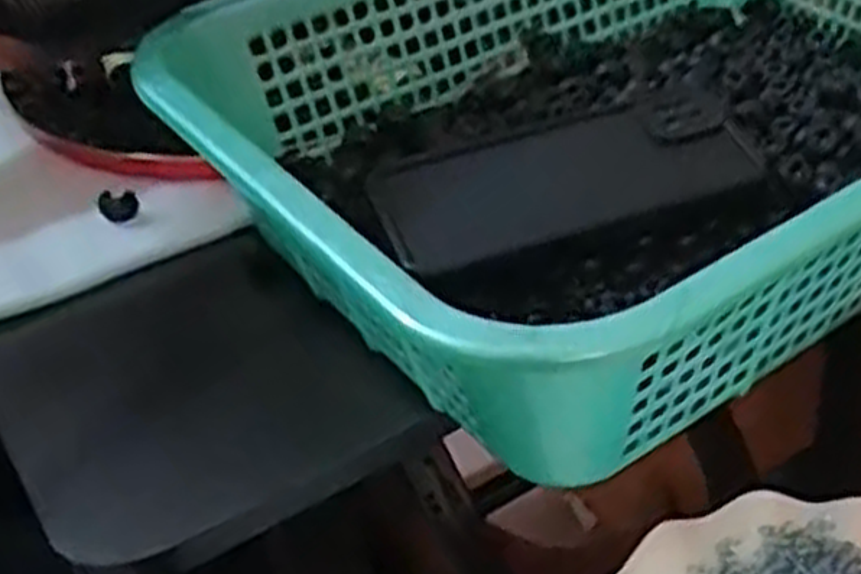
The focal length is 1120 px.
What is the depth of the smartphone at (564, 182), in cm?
49.4
